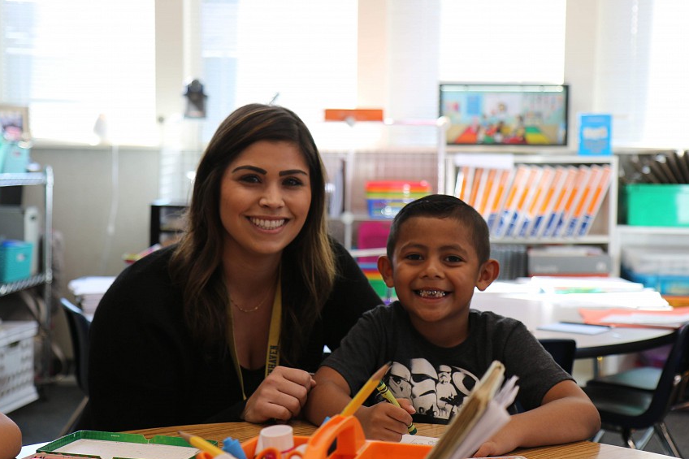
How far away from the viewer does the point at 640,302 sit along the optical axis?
8.92ft

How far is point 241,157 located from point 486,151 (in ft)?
9.49

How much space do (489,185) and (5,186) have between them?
2623mm

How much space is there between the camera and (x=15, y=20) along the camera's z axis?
14.7ft

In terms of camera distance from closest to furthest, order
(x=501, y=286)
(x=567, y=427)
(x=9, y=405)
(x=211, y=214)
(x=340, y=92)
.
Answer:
1. (x=567, y=427)
2. (x=211, y=214)
3. (x=501, y=286)
4. (x=9, y=405)
5. (x=340, y=92)

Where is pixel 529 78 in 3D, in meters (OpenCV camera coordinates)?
(1.06, -0.86, 4.38)

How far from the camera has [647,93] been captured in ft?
14.1

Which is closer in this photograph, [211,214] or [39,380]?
[211,214]

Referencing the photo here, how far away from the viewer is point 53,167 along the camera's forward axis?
452cm

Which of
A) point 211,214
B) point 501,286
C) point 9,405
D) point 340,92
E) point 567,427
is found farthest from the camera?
point 340,92

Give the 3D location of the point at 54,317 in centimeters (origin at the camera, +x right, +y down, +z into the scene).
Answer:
(-168, 51, 446)

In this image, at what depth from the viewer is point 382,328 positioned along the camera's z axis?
1442 millimetres

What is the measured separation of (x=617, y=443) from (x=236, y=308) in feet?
7.81

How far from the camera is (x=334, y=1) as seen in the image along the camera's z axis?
4387 millimetres

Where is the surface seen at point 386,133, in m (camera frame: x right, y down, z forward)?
(0.24, -0.55, 4.44)

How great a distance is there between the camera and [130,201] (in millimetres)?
4496

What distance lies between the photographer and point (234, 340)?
5.26 feet

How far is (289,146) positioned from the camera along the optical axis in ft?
5.19

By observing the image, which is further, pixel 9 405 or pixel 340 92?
pixel 340 92

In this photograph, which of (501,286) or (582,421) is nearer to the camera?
(582,421)

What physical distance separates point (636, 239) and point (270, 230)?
127 inches

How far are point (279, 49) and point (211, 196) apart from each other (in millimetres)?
2983

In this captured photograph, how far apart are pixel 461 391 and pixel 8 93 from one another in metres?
3.99
